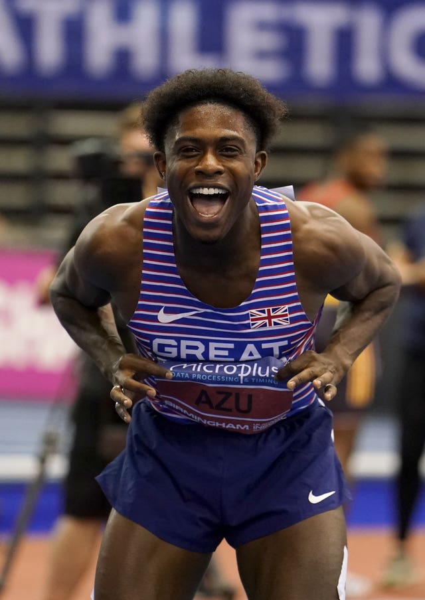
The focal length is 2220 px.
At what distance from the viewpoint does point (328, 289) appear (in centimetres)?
492

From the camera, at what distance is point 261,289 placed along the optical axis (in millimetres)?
4711

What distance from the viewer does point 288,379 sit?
4738 millimetres

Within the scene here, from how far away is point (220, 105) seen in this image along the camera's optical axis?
4633mm

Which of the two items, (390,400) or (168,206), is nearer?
(168,206)

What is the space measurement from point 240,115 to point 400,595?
14.9ft

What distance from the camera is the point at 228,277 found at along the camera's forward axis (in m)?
4.78

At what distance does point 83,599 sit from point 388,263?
3.61 meters

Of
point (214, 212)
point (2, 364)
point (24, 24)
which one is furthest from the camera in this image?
point (2, 364)

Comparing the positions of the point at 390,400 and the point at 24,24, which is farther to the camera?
the point at 390,400

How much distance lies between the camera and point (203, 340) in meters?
4.70

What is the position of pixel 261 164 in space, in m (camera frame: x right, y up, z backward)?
(0.11, 0.30, -4.88)

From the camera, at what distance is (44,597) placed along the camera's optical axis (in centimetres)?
722

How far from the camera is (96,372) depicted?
717 cm

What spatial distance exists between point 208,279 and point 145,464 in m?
0.50

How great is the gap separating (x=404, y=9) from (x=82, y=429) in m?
6.67

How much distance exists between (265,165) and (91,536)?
2579 mm

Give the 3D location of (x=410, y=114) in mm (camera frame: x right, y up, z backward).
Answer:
(2038, 1908, -22797)

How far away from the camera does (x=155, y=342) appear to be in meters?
4.80

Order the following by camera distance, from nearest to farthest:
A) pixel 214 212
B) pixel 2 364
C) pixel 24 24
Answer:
pixel 214 212 < pixel 24 24 < pixel 2 364

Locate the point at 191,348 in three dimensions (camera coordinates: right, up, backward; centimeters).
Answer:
(-4, -10, -472)

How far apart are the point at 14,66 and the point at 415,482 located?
4.79 m

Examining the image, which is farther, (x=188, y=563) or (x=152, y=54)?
(x=152, y=54)
